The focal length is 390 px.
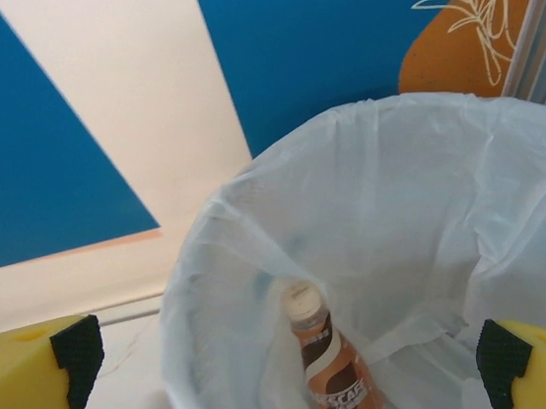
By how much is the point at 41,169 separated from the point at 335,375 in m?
0.32

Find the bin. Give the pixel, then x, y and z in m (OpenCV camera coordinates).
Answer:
(384,188), at (0.089, -0.013, 0.305)

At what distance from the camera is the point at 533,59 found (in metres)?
0.33

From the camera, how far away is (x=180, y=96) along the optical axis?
1.036 ft

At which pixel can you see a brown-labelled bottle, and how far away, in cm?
(335,371), 32.7 cm

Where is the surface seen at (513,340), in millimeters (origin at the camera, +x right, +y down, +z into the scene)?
(51, 29, 80)

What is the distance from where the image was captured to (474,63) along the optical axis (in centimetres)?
33.5

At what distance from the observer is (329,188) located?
29.3 centimetres

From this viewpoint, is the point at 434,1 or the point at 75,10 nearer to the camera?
the point at 75,10

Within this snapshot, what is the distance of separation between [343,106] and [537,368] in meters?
0.22

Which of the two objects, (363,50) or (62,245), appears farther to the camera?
(62,245)

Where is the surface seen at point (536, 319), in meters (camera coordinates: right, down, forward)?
(0.203, 0.089, 0.292)

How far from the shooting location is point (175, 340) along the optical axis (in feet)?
0.59

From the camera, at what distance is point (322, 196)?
11.60 inches

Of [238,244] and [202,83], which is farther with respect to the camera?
[202,83]

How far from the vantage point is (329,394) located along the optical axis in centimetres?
32.4

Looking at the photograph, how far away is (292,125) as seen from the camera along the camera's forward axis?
356mm

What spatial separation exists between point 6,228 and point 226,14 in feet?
1.04

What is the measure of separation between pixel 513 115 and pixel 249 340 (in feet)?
0.72
